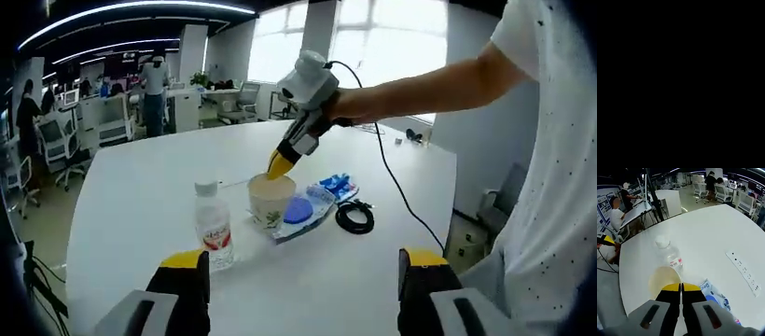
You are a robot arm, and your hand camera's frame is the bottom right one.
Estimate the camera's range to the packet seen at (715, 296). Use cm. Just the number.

20.7

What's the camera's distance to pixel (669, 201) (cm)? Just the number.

152.8

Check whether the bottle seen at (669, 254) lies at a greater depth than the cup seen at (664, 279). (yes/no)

Yes.

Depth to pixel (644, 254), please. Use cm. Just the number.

37.1

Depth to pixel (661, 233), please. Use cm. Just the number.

44.4

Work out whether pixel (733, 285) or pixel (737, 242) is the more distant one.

pixel (737, 242)

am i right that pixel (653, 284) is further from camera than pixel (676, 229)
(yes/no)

No.

